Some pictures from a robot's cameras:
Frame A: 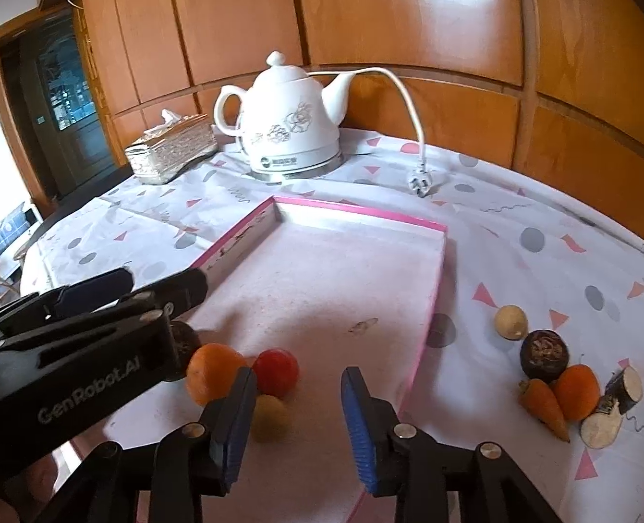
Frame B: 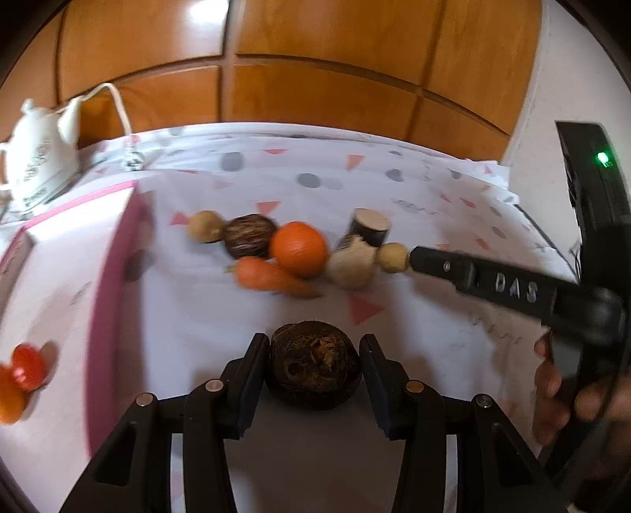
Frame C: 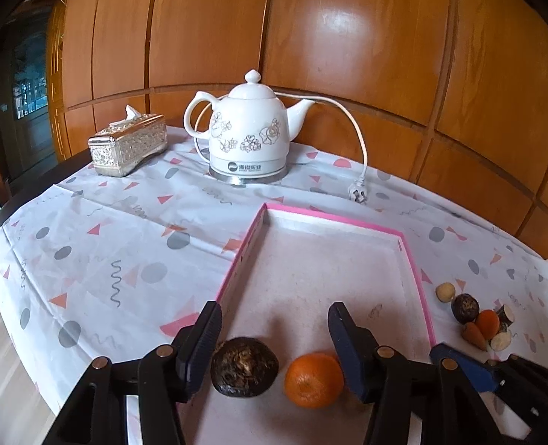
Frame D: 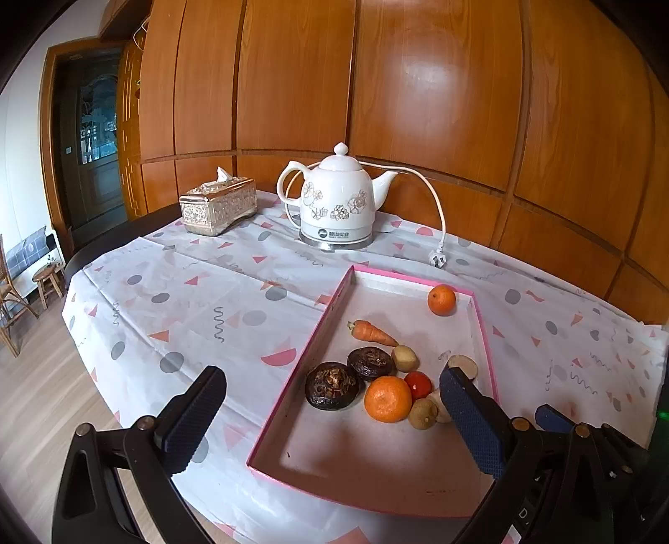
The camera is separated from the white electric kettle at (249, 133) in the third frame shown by 34.2 centimeters.
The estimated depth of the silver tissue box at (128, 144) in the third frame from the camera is 38.9 centimeters.
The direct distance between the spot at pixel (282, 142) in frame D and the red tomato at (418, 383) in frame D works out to 65.5 centimeters.
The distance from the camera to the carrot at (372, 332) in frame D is 27.3 centimeters.
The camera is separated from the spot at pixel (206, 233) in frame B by 16.9 centimeters.
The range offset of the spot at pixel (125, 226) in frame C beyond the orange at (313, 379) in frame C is 15.9 centimeters.
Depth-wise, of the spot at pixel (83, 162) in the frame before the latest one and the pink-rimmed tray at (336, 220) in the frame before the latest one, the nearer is the pink-rimmed tray at (336, 220) in the frame before the latest one.
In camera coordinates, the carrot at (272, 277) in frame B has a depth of 14.8 centimeters.
